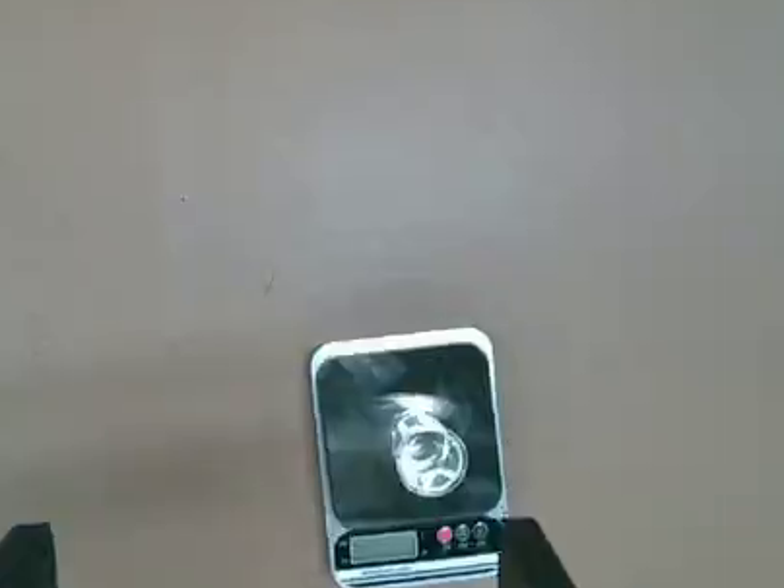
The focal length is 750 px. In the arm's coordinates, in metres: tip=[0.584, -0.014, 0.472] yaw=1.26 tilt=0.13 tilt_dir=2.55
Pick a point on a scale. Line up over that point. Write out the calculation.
Scale: pixel (406, 412)
Spot straight below the gripper: (296, 332)
Offset right in the picture ≈ 0.086 m
Offset up in the picture ≈ -0.061 m
Picture right, in the arm's axes = (cos(yaw), sin(yaw)) = (cos(1.26), sin(1.26)) = (0.306, 0.952)
Picture up, in the arm's axes = (-sin(yaw), cos(yaw)) = (-0.952, 0.306)
Move = offset right × picture right + offset up × picture up = 0.086 × (0.306, 0.952) + (-0.061) × (-0.952, 0.306) = (0.084, 0.063) m
Goal = tip + move = (0.584, -0.014) + (0.084, 0.063) = (0.668, 0.049) m
Distance to move = √(0.084² + 0.063²) = 0.105 m
Lined up already (within 0.02 m)? 0.105 ≥ 0.02, so no
